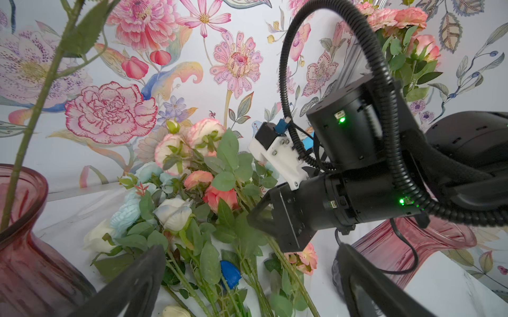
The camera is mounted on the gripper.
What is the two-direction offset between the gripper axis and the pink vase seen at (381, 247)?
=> 21.2 centimetres to the right and 16.8 centimetres down
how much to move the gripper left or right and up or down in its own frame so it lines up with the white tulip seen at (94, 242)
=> 24.7 centimetres to the left and 15.4 centimetres down
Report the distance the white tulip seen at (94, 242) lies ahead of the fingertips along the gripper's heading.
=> 12.8 centimetres
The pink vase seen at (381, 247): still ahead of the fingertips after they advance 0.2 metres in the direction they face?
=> no
